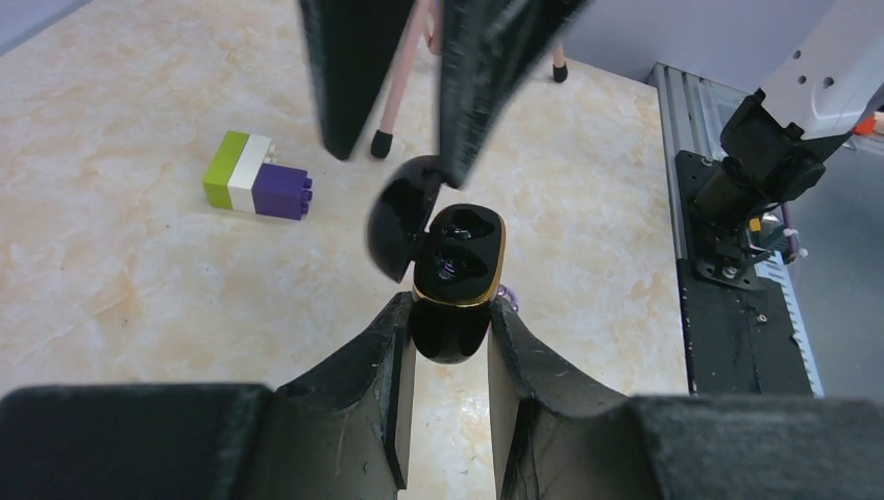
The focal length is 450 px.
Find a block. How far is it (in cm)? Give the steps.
Position in the image: (280, 190)
Edges: (252, 186), (312, 196)
Span in pixels = sqrt((312 - 252)**2 + (196 - 186)**2) = 61 px
True span ~ 4.8 cm
Depth = focal length * true span / span in pixels = 450 * 4.8 / 61 = 35.4 cm
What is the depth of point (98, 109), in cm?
42.2
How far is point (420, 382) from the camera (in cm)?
33.8
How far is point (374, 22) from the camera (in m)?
0.130
